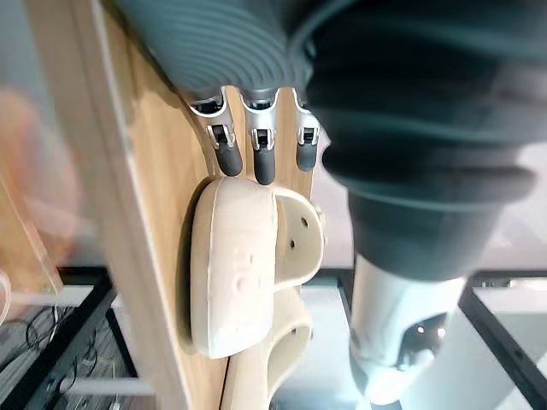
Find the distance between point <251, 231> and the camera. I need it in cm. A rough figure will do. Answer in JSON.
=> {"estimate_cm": 10}
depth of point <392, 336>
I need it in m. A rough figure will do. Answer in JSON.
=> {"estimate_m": 0.07}
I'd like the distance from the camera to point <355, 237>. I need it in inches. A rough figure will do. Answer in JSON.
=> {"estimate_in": 3}
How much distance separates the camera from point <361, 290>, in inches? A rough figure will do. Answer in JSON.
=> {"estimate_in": 3}
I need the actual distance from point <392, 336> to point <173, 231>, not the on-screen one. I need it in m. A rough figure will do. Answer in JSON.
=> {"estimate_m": 0.07}
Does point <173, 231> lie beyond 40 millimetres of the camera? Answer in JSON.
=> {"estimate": true}
